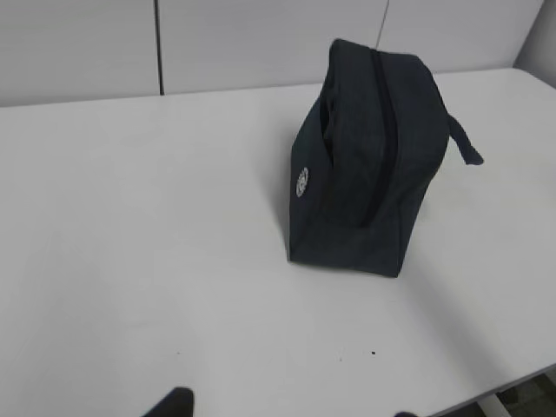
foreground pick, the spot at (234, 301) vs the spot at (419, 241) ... the spot at (234, 301)
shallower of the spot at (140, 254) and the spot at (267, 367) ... the spot at (267, 367)
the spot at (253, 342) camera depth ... 33.7 cm
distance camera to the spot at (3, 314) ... 33.5 cm
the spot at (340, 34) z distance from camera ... 59.8 cm
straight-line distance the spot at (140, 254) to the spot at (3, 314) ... 11.0 cm
